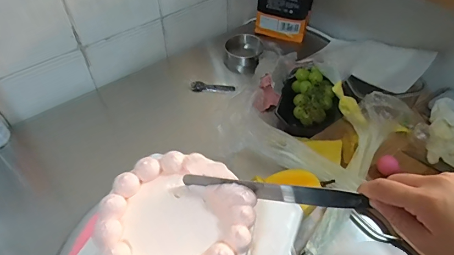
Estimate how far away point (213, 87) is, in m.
0.804
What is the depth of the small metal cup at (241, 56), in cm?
90.0
